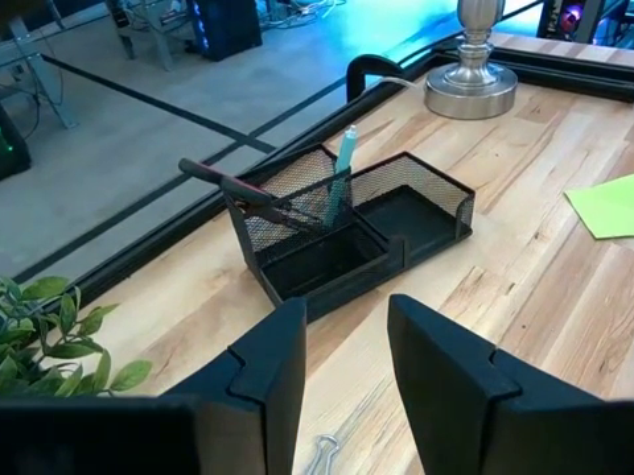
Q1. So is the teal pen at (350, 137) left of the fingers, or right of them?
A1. Right

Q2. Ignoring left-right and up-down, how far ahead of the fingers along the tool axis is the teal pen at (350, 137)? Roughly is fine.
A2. 25 centimetres

